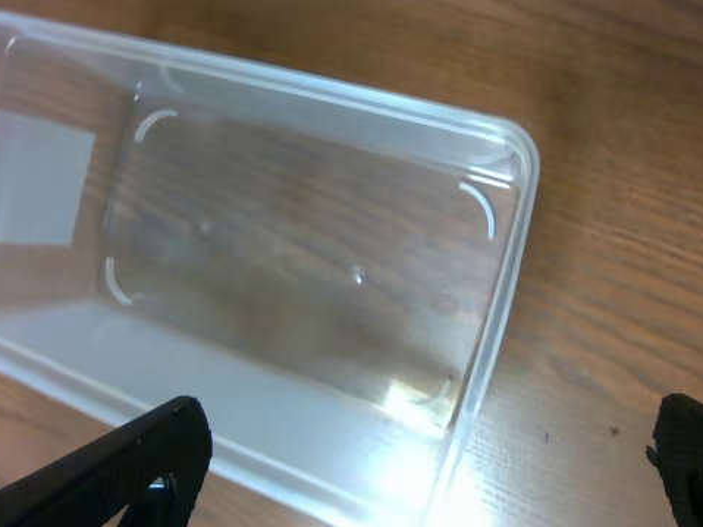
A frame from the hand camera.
Q1. How much more forward travel do the fingers need to be level with the container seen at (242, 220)? Round it.
A1. About 24 cm

Q2. Would you need to slide right to line up with the container? Yes or no?
A2. No

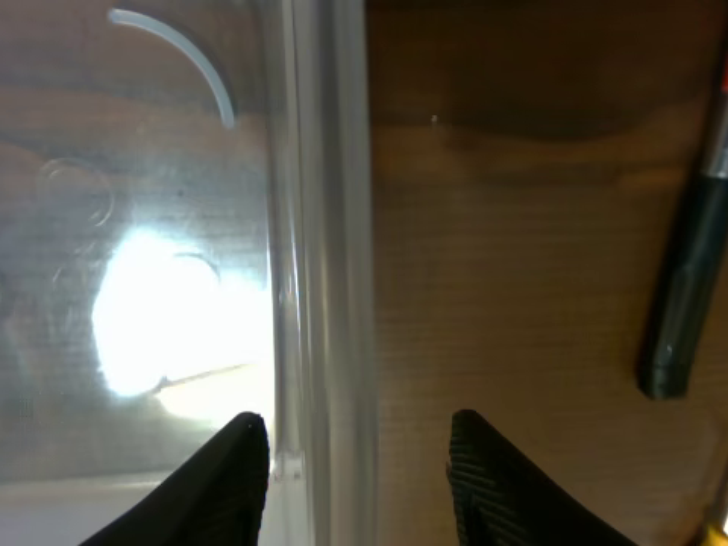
Q3. How much more forward travel do the fingers need to be level with the container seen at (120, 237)? Round it.
A3. About 6 cm

Q4. Would you need to slide right to line up with the container? Yes or no?
A4. No

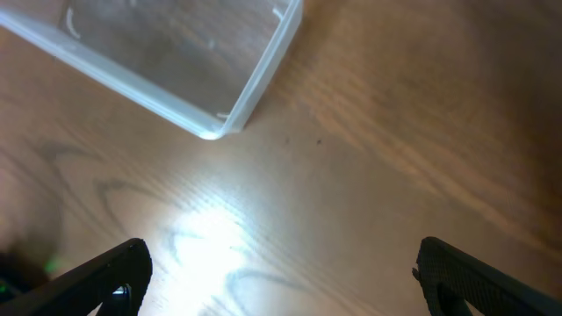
Q5. How much more forward travel do the fingers need to be level with the container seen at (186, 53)? Round it.
A5. About 31 cm

Q6. Would you need to slide right to line up with the container? Yes or no?
A6. No

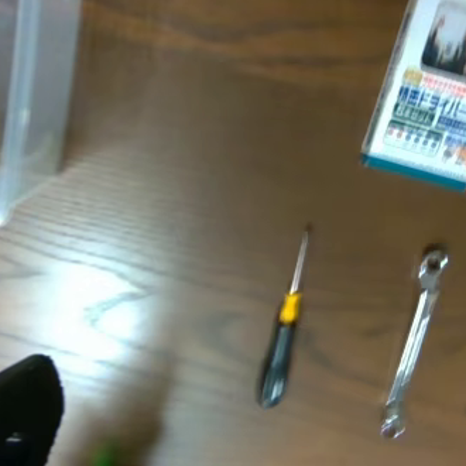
Q7. How much more forward travel do the fingers need to be level with the metal wrench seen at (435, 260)? Round it.
A7. About 24 cm

Q8. Would you need to slide right to line up with the metal wrench? Yes or no?
A8. Yes

